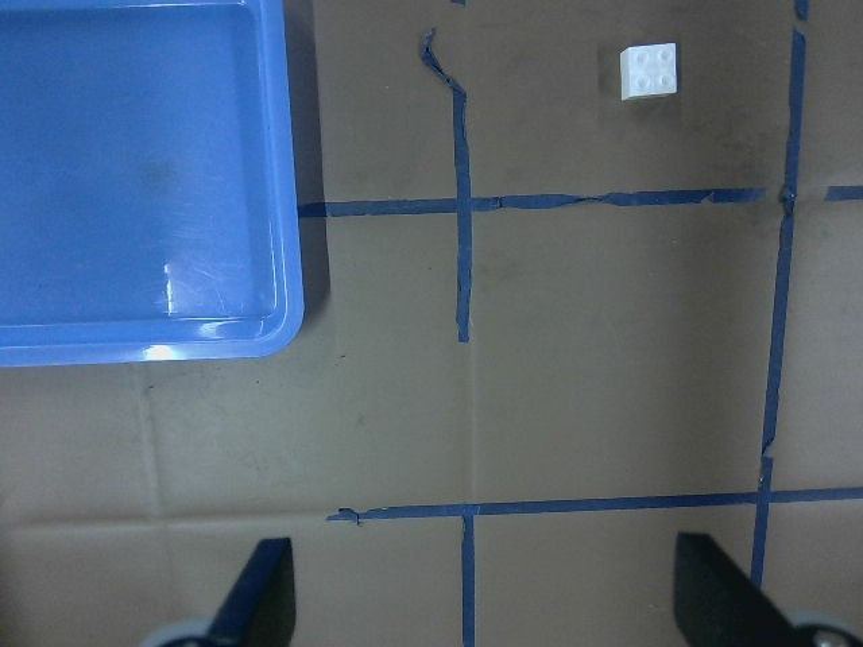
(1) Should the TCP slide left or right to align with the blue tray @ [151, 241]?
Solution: Left.
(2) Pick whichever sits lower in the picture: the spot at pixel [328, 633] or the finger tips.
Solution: The spot at pixel [328, 633].
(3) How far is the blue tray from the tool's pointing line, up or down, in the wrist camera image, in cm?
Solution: Up: 9.0 cm.
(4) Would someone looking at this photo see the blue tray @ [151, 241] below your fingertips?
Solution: No.
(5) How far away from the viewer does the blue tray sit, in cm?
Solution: 45.3 cm.
